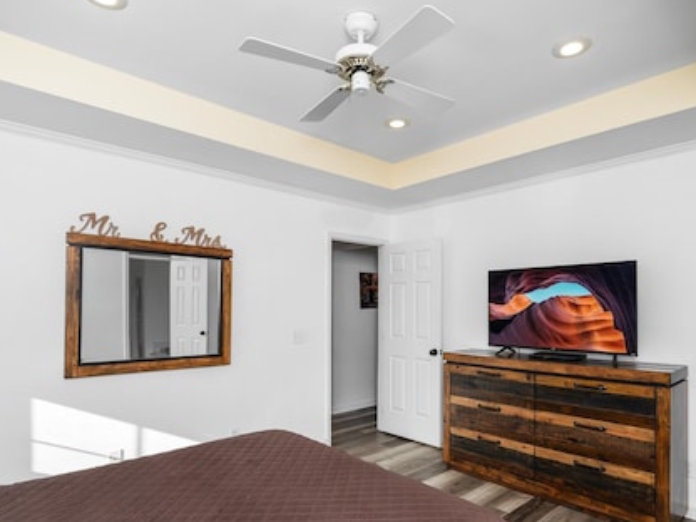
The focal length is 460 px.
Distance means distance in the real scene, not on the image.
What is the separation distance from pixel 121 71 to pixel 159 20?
24.0 inches

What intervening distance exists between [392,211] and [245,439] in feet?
10.4

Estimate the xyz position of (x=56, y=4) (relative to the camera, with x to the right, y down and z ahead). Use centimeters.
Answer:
(-124, -108, 208)

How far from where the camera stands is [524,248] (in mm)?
3769

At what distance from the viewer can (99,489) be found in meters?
1.67

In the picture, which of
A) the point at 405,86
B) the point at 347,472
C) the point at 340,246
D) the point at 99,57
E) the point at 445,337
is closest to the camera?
the point at 347,472

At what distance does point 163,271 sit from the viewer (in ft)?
10.7

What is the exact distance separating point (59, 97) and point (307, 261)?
2186 millimetres

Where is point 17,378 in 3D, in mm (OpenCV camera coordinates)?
(-1911, 696, 2668)

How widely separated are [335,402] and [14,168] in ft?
13.3

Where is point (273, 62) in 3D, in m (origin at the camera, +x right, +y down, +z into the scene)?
(-0.38, -1.02, 2.48)

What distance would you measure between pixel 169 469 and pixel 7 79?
1.97 metres

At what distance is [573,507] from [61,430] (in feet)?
10.8

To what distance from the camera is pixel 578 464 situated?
284cm

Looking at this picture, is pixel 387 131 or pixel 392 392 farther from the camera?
pixel 392 392

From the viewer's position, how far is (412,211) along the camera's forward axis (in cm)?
476

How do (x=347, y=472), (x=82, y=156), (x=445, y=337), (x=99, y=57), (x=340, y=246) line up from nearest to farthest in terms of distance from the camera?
(x=347, y=472) → (x=99, y=57) → (x=82, y=156) → (x=445, y=337) → (x=340, y=246)

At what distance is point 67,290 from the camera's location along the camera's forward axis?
2858mm

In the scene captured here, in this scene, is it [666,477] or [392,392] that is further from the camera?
[392,392]

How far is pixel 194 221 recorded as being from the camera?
3478 millimetres

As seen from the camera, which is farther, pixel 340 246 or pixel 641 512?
pixel 340 246

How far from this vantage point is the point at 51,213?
286 centimetres

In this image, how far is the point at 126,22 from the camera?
2.20m
